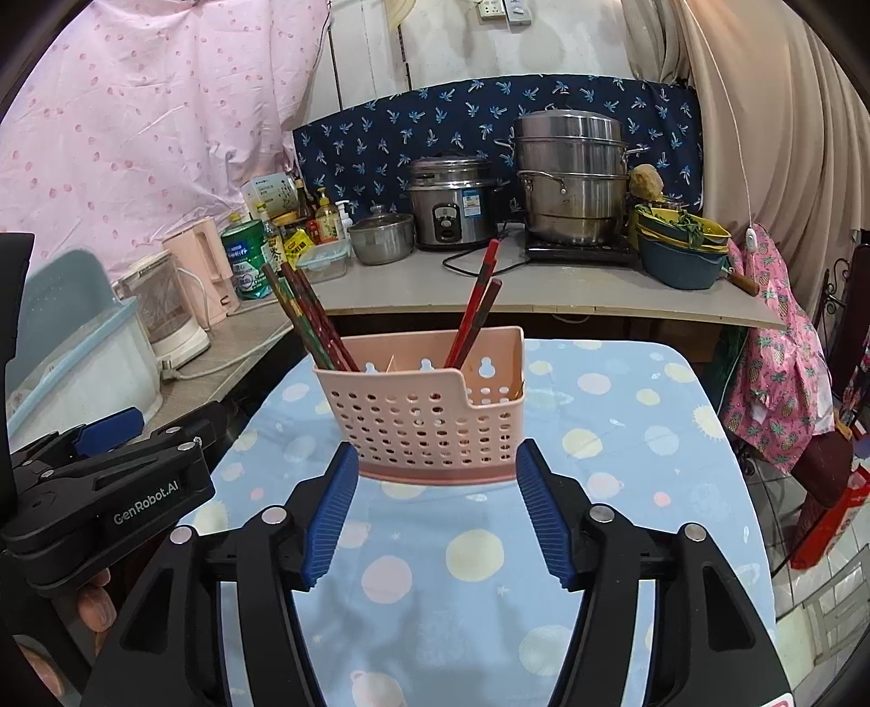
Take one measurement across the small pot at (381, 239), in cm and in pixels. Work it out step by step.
Physical size ≈ 17.7 cm
Opposite edges: (351, 241), (414, 225)
Size in the image = √((414 − 351)² + (241 − 225)²) = 65 px
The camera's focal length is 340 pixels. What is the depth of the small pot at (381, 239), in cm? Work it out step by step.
Distance = focal length × physical size / size in the image = 340 × 17.7 / 65 = 92.6 cm
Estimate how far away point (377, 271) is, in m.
0.845
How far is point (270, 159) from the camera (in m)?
0.953
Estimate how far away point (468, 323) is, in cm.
29.3
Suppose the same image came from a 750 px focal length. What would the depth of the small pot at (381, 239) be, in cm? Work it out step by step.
Distance = focal length × physical size / size in the image = 750 × 17.7 / 65 = 204.2 cm
